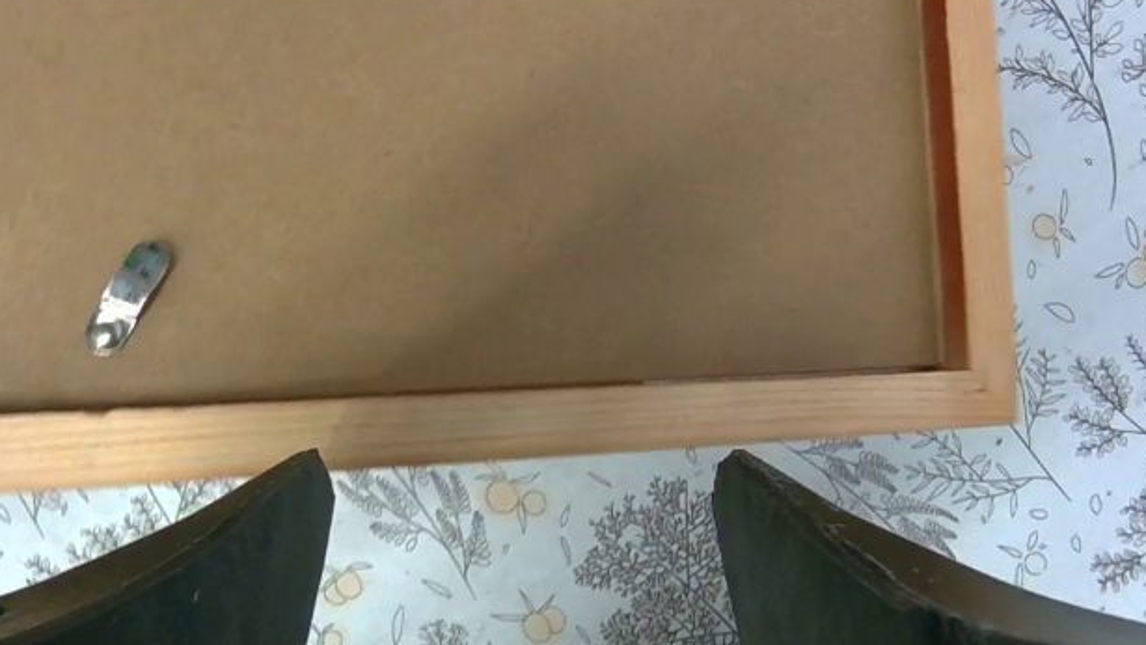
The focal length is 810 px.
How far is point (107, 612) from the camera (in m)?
0.076
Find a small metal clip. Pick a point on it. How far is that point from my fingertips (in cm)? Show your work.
Where the fingertips would meet: at (519, 470), depth ≈ 14.9 cm
Small metal clip: at (135, 282), depth ≈ 15.0 cm
Ahead = object depth - fingertip depth = 15.0 - 14.9 = 0.1 cm
Right of the fingertips ≈ -7.2 cm
Down from the fingertips ≈ -3.5 cm
Straight-line distance = sqrt(ahead^2 + right^2 + down^2) = sqrt(0.1^2 + (-7.2)^2 + (-3.5)^2) = 8.0 cm
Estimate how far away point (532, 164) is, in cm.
16.4
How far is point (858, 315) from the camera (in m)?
0.174
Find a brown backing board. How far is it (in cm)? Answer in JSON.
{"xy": [656, 133], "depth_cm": 16.9}
